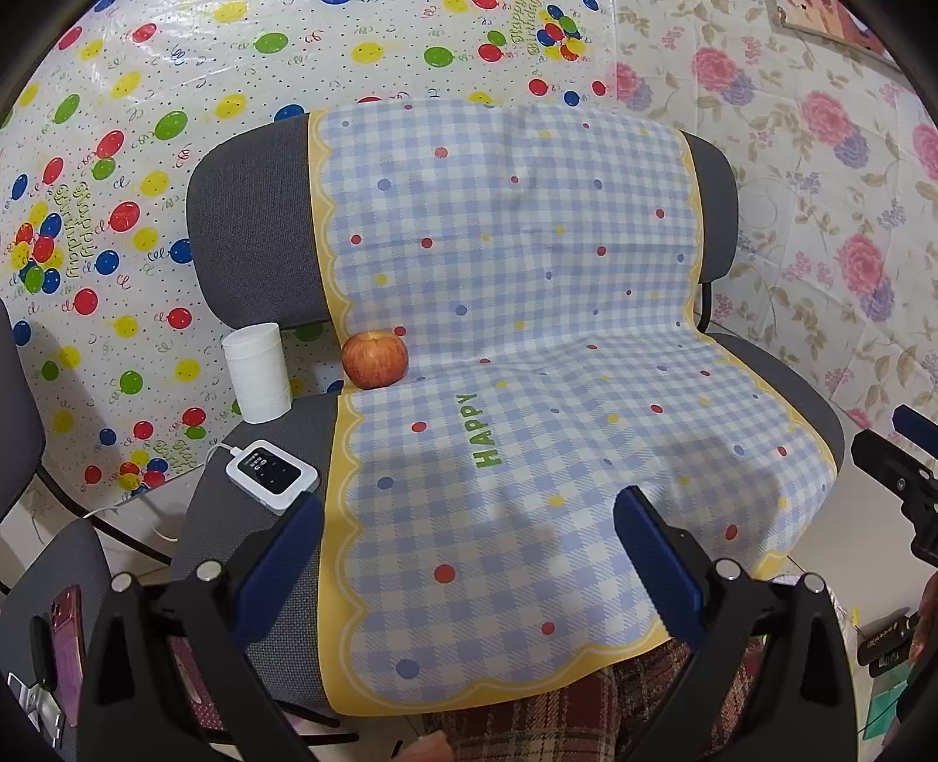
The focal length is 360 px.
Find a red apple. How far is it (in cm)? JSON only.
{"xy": [373, 356], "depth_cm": 40.8}
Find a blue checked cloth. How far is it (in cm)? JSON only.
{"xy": [529, 244], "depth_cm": 43.5}
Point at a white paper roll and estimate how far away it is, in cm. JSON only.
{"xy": [255, 361], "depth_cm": 35.3}
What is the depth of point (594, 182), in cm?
41.3
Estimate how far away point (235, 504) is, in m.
0.28
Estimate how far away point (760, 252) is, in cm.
49.9
